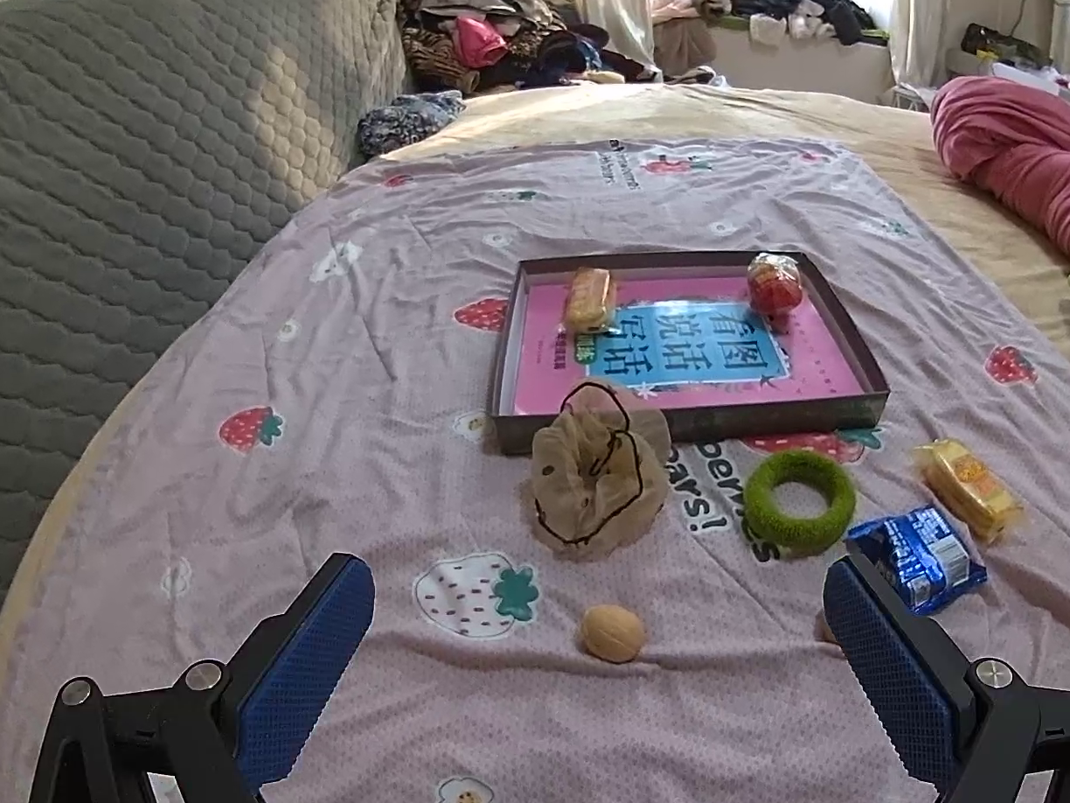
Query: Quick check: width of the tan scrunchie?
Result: 8.6 cm
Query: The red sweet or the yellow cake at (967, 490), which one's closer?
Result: the yellow cake
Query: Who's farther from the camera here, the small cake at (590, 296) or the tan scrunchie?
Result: the small cake
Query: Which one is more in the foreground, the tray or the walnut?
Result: the walnut
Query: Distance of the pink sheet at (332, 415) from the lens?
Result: 41.7 cm
